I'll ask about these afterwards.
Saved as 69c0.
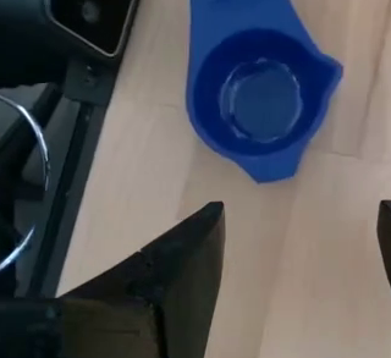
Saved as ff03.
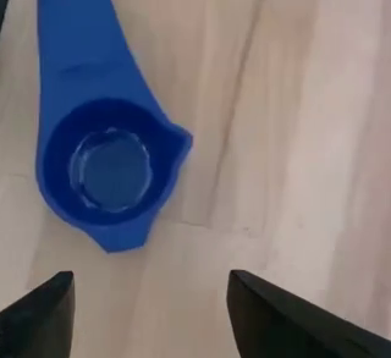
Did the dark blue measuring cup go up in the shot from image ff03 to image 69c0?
yes
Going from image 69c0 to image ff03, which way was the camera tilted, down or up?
up
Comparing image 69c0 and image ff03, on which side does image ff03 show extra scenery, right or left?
right
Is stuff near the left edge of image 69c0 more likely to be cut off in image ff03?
yes
